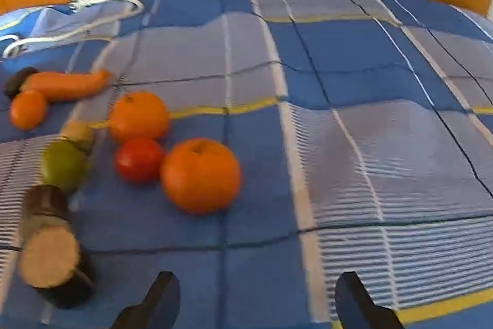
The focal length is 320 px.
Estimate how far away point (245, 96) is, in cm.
22.7
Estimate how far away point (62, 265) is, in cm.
12.0
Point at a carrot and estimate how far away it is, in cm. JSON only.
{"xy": [58, 86], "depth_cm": 22.9}
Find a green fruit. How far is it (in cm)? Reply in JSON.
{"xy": [64, 163], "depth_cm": 16.4}
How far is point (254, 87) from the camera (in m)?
0.230
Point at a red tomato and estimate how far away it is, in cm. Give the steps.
Position in the image: (139, 159)
Edges: (132, 182), (144, 137)
Apparent size = √((144 - 132)² + (182 - 137)²) = 47 px
Physical size ≈ 2.6 cm
Distance from the camera = focal length × physical size / apparent size = 320 × 2.6 / 47 = 17.7 cm
